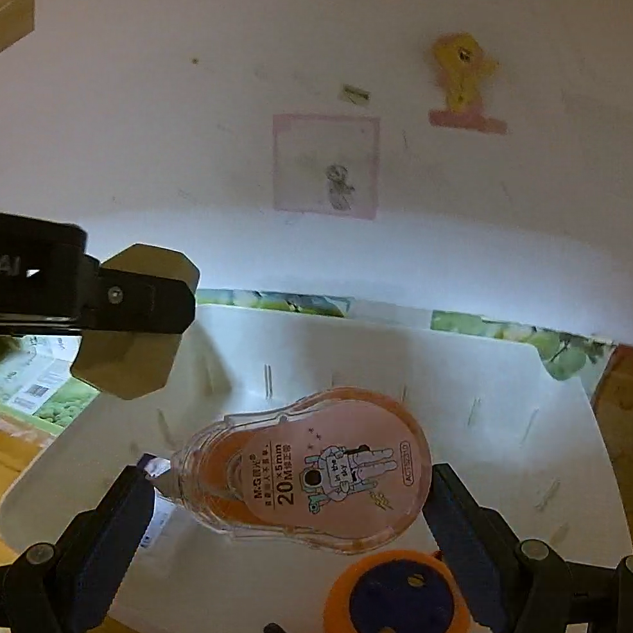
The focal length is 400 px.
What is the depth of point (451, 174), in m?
0.22
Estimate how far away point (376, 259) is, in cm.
26.8
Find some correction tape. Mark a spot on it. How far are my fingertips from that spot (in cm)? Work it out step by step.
Where the fingertips would meet: pixel (292, 471), depth ≈ 12.9 cm
Correction tape: pixel (334, 469), depth ≈ 9.2 cm
Ahead = object depth - fingertip depth = 9.2 - 12.9 = -3.7 cm
Right of the fingertips ≈ 1.0 cm
Down from the fingertips ≈ -1.1 cm
Straight-line distance = √(ahead² + right² + down²) = √((-3.7)² + 1.0² + (-1.1)²) = 4.0 cm
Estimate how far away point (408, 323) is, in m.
0.28
